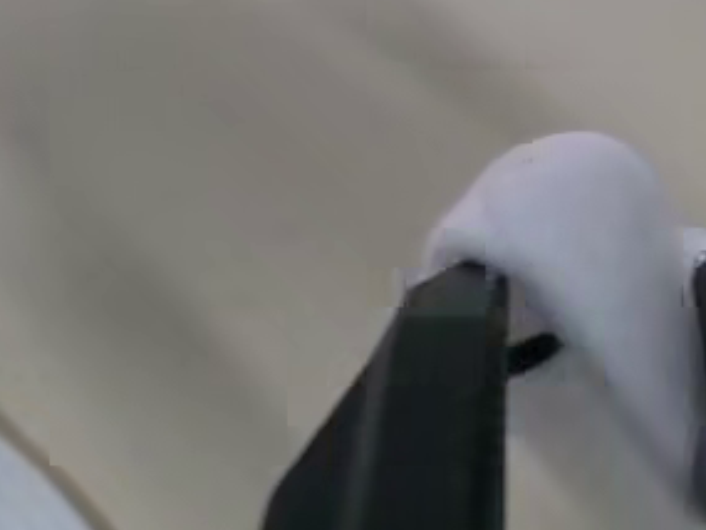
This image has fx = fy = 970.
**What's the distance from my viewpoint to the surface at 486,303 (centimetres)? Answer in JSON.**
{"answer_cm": 7.6}

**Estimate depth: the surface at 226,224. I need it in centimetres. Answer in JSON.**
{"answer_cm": 18.8}

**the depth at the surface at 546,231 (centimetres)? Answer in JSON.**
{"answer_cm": 8.5}

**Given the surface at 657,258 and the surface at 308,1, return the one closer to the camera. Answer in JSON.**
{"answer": "surface at 657,258"}

